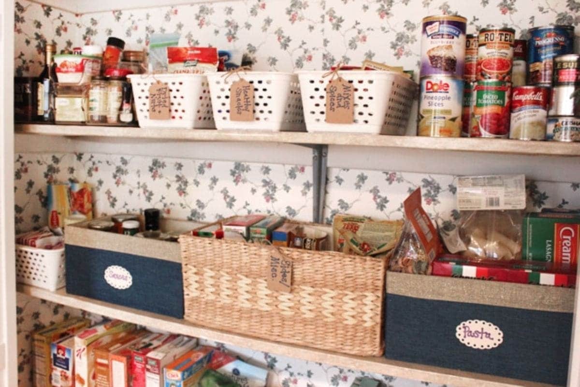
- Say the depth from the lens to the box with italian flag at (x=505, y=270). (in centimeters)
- 155.6 centimeters
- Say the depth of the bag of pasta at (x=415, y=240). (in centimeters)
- 163.7 centimeters
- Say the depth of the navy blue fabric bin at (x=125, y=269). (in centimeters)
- 186.5 centimeters
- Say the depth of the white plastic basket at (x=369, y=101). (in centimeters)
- 159.2 centimeters
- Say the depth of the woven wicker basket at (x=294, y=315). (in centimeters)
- 169.5 centimeters
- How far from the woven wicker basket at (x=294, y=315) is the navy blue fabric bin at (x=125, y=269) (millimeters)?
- 407 millimeters
